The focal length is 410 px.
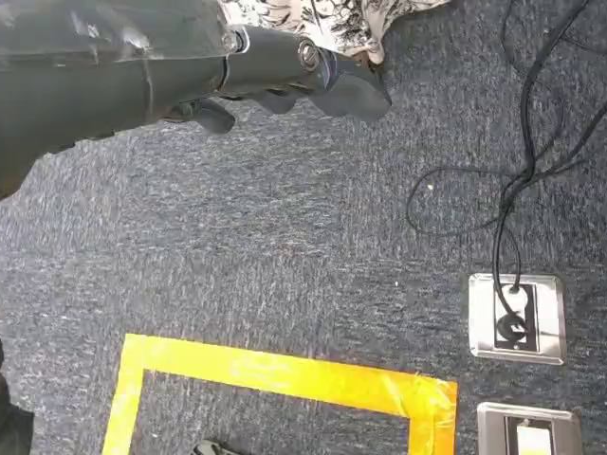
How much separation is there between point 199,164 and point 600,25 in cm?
68.9

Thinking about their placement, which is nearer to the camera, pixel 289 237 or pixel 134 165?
pixel 289 237

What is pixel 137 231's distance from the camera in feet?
2.663

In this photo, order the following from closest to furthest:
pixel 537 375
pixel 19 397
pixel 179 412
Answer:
pixel 537 375 → pixel 179 412 → pixel 19 397

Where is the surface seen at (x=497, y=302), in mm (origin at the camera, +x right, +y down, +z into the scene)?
(259, 101, 548)

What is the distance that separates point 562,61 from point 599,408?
0.473 metres

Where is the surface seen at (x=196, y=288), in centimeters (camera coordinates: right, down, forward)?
(-19.3, 11.0, 72.7)

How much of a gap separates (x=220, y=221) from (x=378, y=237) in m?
0.293

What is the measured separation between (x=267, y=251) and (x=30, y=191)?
68.1 cm

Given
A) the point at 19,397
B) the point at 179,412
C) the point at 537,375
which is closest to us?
the point at 537,375

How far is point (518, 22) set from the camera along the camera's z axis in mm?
641

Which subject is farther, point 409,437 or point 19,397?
point 19,397

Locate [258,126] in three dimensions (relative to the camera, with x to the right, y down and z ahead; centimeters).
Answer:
(-8.6, -19.2, 77.2)

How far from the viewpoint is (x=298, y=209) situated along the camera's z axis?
2.281 feet

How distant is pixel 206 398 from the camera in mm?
666

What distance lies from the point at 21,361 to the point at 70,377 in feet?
0.506

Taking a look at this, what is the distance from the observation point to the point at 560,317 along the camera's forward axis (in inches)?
20.36

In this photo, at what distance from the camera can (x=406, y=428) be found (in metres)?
0.550

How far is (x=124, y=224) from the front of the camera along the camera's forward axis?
83.1cm

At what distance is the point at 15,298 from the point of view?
894 millimetres

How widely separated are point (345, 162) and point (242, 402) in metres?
0.426

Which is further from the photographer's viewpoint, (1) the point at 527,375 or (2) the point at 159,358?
(2) the point at 159,358

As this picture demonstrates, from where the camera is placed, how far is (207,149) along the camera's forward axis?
0.802 meters
